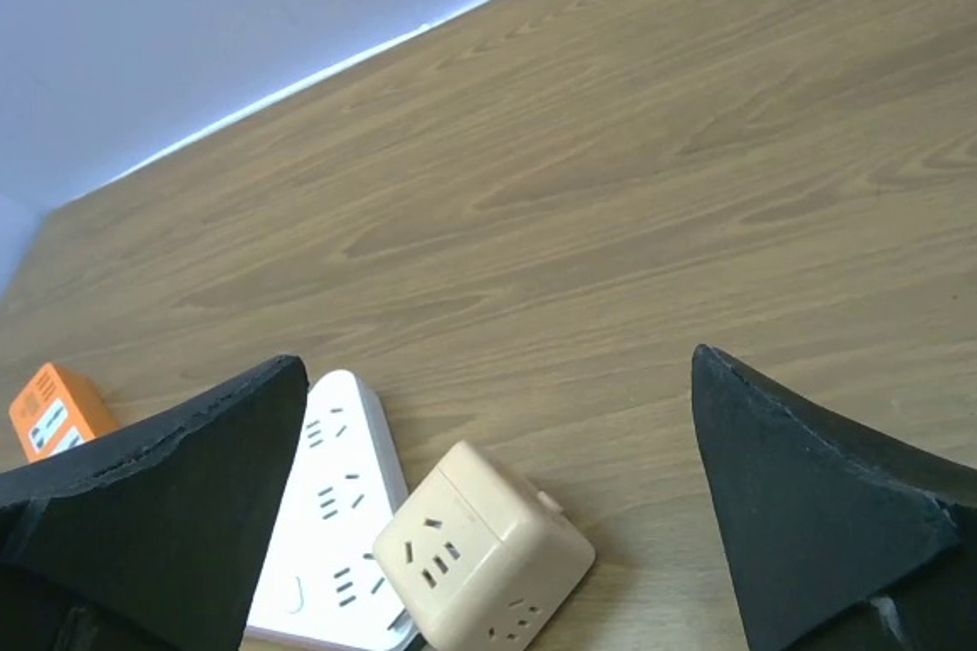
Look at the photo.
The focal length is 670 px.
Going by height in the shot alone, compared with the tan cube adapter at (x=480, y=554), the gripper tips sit higher.
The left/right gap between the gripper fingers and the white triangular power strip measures 8.0 centimetres to the left.
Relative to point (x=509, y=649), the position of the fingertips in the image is higher.
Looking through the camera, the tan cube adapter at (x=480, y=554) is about 23.3 centimetres away.
